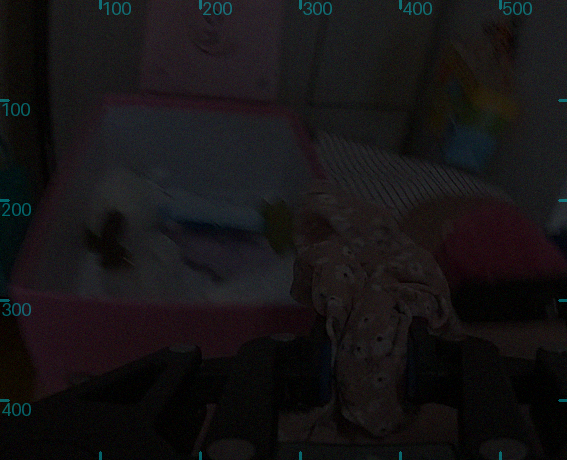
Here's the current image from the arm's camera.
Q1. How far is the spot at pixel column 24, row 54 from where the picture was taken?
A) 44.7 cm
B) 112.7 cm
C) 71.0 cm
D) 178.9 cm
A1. B) 112.7 cm

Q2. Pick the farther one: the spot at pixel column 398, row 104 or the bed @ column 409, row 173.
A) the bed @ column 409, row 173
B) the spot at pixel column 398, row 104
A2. B) the spot at pixel column 398, row 104

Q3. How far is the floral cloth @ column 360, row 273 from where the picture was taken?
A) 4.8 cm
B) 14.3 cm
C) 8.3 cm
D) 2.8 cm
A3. B) 14.3 cm

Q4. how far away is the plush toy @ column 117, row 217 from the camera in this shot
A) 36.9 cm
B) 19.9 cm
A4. A) 36.9 cm

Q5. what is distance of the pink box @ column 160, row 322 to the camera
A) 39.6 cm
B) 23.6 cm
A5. B) 23.6 cm

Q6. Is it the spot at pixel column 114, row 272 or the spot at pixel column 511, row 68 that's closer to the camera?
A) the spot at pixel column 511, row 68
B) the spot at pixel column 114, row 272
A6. B) the spot at pixel column 114, row 272

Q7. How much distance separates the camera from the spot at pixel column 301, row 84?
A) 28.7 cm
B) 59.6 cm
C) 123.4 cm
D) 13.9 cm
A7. C) 123.4 cm

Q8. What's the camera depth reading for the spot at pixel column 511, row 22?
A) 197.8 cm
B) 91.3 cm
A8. B) 91.3 cm

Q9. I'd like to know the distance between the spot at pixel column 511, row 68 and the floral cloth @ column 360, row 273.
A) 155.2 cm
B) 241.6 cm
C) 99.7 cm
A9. C) 99.7 cm

